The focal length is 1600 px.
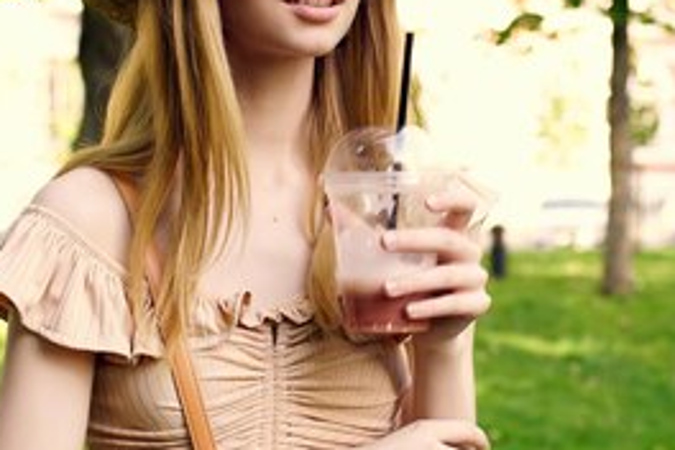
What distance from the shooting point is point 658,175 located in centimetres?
4992

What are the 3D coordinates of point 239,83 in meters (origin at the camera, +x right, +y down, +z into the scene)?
(-0.13, -0.18, 2.08)

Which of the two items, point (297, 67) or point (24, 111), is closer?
point (297, 67)

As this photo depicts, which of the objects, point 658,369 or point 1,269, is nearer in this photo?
point 1,269

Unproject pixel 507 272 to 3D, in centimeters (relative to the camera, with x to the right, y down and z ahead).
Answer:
(205, 57, 1930)

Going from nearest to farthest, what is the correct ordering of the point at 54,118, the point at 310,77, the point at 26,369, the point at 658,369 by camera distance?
the point at 26,369
the point at 310,77
the point at 658,369
the point at 54,118

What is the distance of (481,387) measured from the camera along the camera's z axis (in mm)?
10787

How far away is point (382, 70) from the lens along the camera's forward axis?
7.17 feet

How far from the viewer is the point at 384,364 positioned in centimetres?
201

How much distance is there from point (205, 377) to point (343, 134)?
353 millimetres

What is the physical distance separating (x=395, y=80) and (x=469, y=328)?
44 cm

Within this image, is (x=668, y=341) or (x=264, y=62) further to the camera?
(x=668, y=341)

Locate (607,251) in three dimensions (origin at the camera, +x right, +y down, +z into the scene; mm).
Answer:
(2721, 272, 16112)

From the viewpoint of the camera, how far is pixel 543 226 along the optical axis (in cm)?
3961

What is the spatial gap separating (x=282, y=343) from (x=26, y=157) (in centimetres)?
4006

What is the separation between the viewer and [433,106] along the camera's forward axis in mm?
28578

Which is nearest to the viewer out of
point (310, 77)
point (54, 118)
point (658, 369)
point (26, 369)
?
point (26, 369)

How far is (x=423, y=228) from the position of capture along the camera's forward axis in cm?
181

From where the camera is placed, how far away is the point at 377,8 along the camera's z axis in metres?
2.19

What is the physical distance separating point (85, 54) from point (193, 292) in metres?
10.9

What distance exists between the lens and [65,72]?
41.5 metres

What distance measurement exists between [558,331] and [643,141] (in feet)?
54.7

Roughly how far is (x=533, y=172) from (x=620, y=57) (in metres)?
27.5
